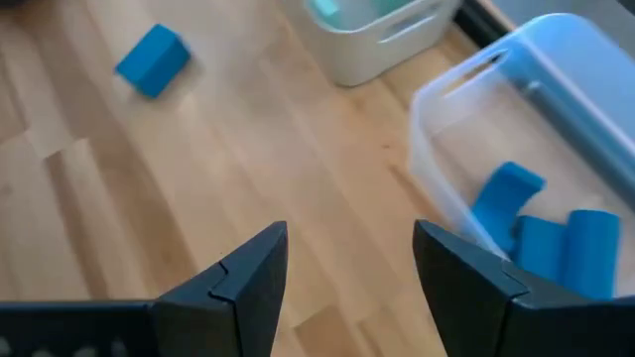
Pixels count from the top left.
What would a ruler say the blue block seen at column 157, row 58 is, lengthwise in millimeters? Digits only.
62
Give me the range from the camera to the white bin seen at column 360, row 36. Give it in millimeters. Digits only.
231
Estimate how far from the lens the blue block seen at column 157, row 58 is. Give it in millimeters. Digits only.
292
